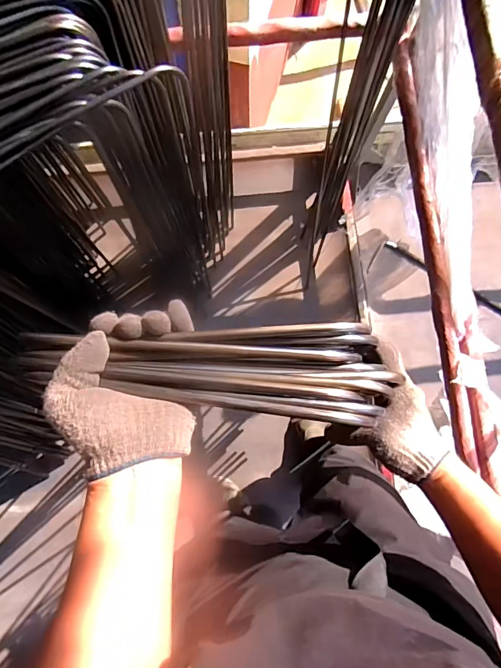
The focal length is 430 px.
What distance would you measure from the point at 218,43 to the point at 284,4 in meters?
1.881

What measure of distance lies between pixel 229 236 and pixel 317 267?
12.44 inches

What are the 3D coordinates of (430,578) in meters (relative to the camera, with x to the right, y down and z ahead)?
(0.207, 0.282, 0.491)

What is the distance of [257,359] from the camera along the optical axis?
403 millimetres

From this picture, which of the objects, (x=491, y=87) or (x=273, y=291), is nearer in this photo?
(x=491, y=87)

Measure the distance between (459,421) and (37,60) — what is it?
0.887 m

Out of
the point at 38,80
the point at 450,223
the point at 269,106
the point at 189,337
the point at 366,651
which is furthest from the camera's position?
the point at 269,106

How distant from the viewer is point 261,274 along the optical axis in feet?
4.671

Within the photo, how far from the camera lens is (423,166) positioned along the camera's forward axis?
87.2cm

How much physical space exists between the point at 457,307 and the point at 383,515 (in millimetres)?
426

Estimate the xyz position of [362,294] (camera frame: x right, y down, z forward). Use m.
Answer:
(0.336, -0.117, 1.294)

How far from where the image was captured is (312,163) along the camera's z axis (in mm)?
1462

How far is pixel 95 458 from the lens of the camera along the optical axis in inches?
12.67

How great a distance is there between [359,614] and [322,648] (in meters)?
0.041

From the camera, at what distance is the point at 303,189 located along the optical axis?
1489mm

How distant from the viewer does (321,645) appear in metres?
0.301

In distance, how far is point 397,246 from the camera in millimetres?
1484

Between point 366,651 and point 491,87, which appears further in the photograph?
point 491,87

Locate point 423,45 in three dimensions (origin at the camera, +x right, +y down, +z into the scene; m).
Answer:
(0.323, -0.538, 0.810)

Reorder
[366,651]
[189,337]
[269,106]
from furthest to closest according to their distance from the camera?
1. [269,106]
2. [189,337]
3. [366,651]

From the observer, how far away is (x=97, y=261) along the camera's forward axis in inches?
54.19

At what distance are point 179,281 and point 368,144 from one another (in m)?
0.692
